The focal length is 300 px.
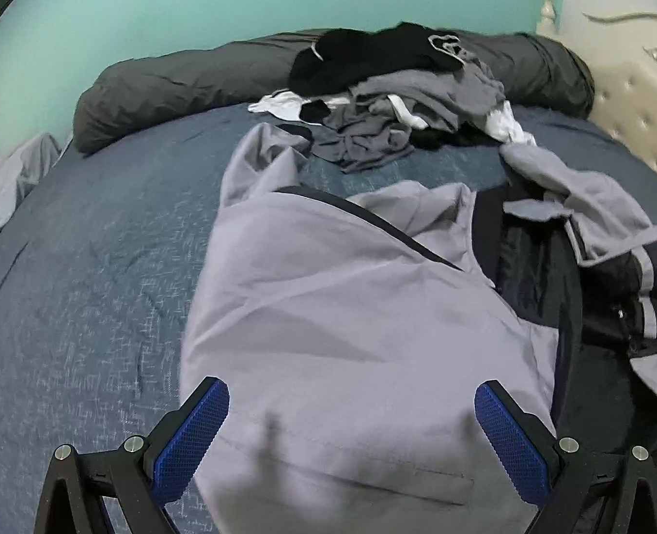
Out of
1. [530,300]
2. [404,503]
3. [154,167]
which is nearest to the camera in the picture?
[404,503]

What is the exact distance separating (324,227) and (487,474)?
0.17 meters

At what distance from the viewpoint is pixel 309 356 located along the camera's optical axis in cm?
15.9

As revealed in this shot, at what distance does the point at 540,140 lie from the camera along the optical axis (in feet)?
1.71

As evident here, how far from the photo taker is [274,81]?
2.005 ft

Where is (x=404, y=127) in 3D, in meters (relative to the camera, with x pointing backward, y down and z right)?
(-0.437, -0.227, 0.118)

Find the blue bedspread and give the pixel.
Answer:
[84,276]

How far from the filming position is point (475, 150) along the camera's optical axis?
1.505 feet

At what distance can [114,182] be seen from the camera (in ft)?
1.48

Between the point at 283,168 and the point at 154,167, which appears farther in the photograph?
the point at 154,167

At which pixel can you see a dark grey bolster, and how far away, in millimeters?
(181,87), 580 millimeters

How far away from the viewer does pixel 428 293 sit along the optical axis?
17.7 cm

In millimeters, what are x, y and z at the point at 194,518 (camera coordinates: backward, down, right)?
(-129, 160, -93)

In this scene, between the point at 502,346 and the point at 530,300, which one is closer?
the point at 502,346

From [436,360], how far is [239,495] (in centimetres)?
13.3

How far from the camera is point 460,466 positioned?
0.12 m

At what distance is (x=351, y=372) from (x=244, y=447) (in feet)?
0.24

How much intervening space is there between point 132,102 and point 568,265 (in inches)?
36.38

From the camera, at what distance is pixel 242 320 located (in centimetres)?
16.4
